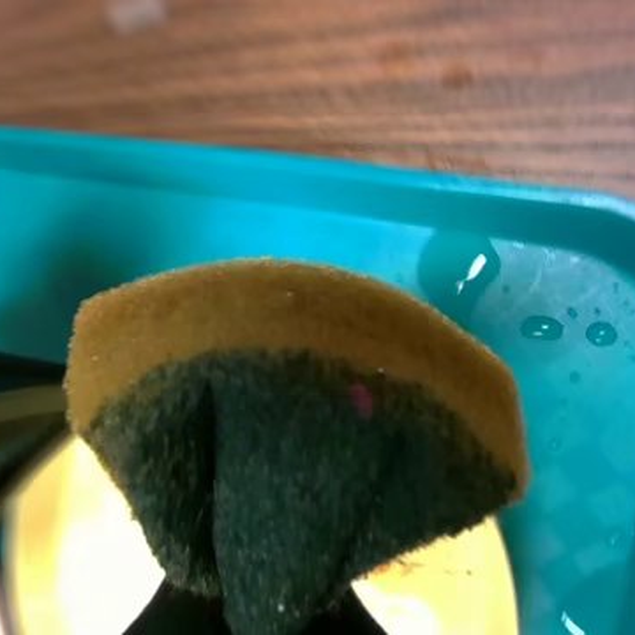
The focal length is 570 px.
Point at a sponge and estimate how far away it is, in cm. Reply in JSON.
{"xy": [297, 413], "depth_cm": 7.1}
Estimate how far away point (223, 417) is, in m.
0.07
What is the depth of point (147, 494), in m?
0.07
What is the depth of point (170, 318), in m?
0.08
